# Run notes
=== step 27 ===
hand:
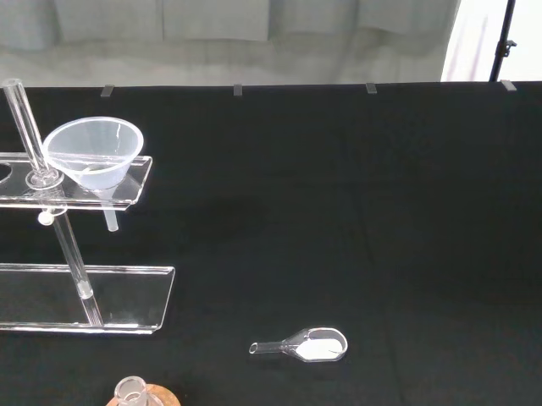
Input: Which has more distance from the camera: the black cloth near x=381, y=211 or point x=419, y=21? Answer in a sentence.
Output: Of point x=419, y=21 and the black cloth near x=381, y=211, the camera is farther from point x=419, y=21.
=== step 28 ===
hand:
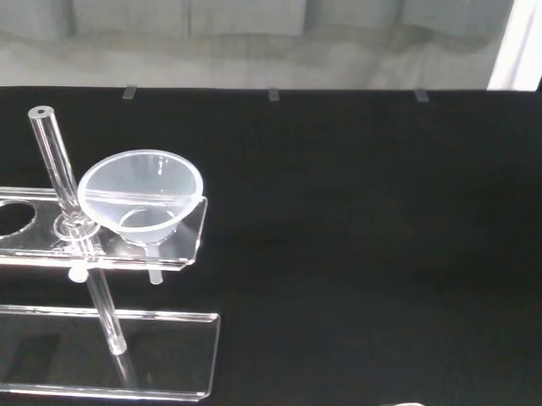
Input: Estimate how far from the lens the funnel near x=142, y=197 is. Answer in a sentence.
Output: Relative to the camera, the funnel near x=142, y=197 sits at a depth of 424 mm.
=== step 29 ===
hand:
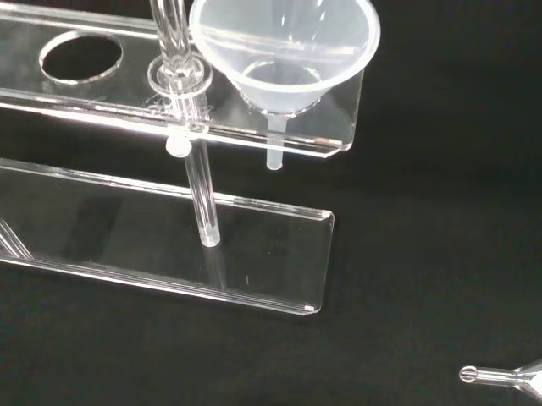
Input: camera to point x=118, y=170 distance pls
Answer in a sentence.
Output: The camera sees point x=118, y=170 at a depth of 480 mm.
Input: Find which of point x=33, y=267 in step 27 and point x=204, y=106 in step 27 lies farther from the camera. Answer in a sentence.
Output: Of point x=33, y=267 in step 27 and point x=204, y=106 in step 27, the more distant from the viewpoint is point x=204, y=106 in step 27.
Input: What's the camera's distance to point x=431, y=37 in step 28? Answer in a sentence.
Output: From the lens, point x=431, y=37 in step 28 is about 1192 mm away.
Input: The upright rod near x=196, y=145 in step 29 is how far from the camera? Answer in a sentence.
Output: The estimated depth of the upright rod near x=196, y=145 in step 29 from the camera is 336 mm.
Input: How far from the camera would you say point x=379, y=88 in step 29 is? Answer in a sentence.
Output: The picture puts point x=379, y=88 in step 29 at a depth of 555 mm.
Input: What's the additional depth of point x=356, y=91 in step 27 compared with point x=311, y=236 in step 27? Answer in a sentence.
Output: Relative to point x=311, y=236 in step 27, point x=356, y=91 in step 27 is further back by 332 mm.
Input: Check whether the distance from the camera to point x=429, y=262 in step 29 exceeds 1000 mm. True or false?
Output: False.
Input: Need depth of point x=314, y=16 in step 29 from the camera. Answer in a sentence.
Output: The range from the camera to point x=314, y=16 in step 29 is 275 mm.
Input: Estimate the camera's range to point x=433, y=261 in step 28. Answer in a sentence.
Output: The picture puts point x=433, y=261 in step 28 at a depth of 648 mm.
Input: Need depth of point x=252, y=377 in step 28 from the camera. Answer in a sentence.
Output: The camera sees point x=252, y=377 in step 28 at a depth of 520 mm.
